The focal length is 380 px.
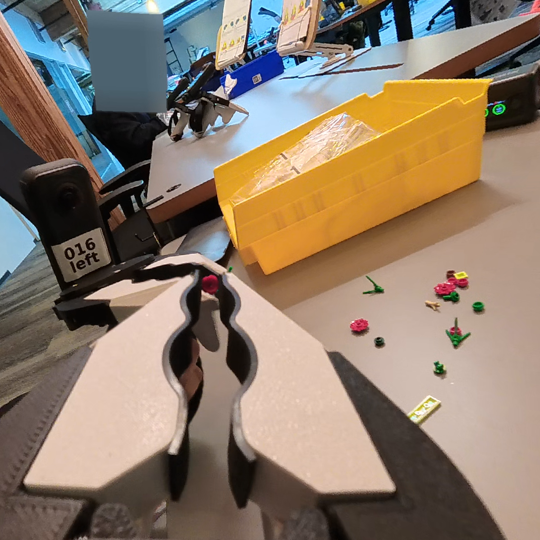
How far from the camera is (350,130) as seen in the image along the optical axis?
535 mm

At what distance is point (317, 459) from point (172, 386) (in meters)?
0.033

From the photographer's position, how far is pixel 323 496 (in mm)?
61

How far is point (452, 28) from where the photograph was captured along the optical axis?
5.227 m

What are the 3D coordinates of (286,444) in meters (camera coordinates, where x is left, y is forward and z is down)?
(-0.003, 0.070, 0.033)

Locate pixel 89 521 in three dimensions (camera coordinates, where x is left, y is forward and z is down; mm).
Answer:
(29, 53, 40)

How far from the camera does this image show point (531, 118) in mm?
565

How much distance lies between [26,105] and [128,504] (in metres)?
1.922

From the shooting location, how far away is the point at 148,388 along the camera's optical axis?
0.077 m

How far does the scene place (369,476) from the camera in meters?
0.066

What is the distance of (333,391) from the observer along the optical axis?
8.3 cm

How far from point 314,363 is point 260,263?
1.237 ft

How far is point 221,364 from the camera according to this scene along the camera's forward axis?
1.194 ft

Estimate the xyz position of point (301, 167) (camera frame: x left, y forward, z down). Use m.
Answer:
(-0.035, 0.543, -0.133)

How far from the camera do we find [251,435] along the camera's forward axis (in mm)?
70
